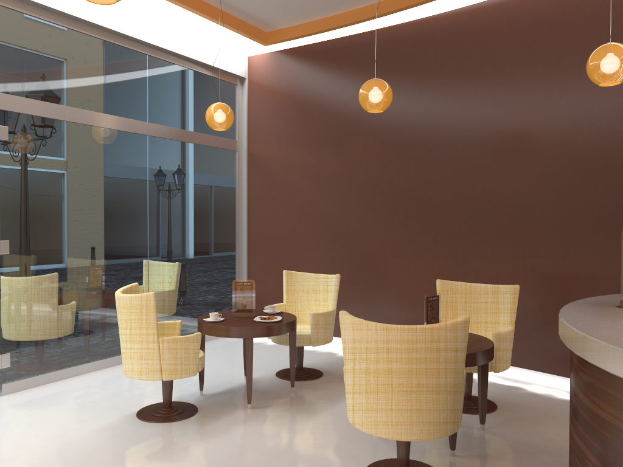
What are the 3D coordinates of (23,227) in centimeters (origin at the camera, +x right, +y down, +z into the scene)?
(-260, -6, 487)

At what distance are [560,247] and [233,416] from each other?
3292 mm

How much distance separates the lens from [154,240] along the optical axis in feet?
20.2

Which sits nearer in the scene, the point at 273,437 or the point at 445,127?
the point at 273,437

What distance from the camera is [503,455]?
140 inches

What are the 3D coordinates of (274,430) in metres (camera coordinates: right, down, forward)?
(-0.27, 1.45, 3.95)

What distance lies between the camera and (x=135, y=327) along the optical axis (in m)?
3.97

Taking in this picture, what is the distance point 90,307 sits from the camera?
547 centimetres

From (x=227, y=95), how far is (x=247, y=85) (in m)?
0.37

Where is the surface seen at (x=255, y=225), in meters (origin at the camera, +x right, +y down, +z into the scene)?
(-0.76, -0.10, 7.37)

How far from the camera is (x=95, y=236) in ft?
18.1

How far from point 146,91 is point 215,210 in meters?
1.73

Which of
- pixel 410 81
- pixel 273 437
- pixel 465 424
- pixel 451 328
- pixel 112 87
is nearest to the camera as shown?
pixel 451 328

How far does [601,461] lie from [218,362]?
4395mm

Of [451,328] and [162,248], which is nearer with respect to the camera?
[451,328]

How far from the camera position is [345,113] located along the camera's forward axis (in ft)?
21.6

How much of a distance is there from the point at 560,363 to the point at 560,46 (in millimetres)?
2938

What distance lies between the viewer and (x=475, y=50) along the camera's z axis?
5.60 metres

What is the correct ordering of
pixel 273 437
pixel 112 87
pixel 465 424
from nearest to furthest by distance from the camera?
pixel 273 437
pixel 465 424
pixel 112 87

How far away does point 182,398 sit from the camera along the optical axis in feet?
15.3

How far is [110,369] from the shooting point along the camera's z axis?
558cm

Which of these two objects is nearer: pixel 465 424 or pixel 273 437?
pixel 273 437

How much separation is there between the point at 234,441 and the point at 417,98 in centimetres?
412
